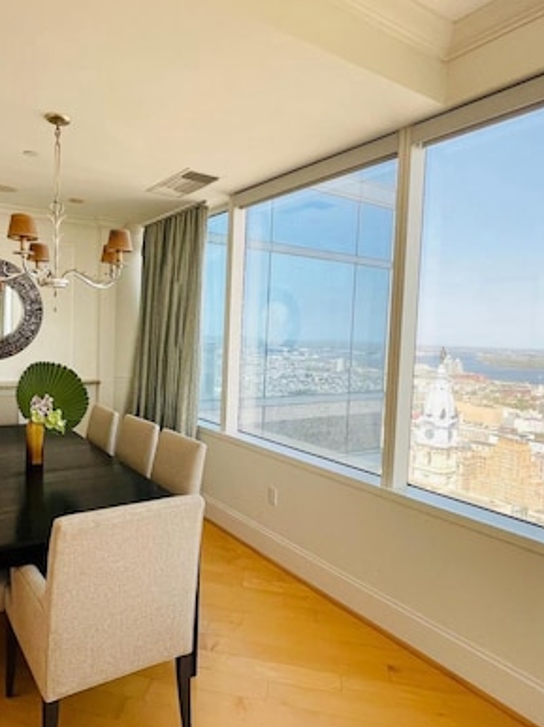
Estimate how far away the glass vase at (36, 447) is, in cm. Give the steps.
Edges: (35, 421), (33, 468)
True size ~ 23.6 cm
Size in pixels = sqrt((35 - 33)**2 + (468 - 421)**2) = 47 px
Focal length ~ 490 px
Distance = focal length * true size / size in pixels = 490 * 23.6 / 47 = 246.0 cm
